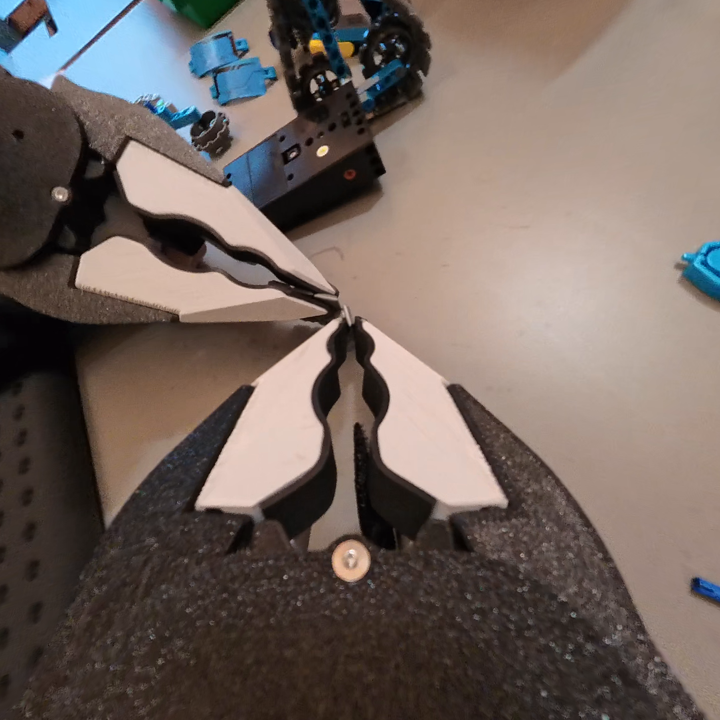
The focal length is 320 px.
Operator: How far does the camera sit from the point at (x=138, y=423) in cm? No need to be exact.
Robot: 21 centimetres
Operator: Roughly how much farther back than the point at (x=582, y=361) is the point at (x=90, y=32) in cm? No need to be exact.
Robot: 34 centimetres
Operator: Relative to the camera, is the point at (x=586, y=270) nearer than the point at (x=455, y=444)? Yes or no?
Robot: no
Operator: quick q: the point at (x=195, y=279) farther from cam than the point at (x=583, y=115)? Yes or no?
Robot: no
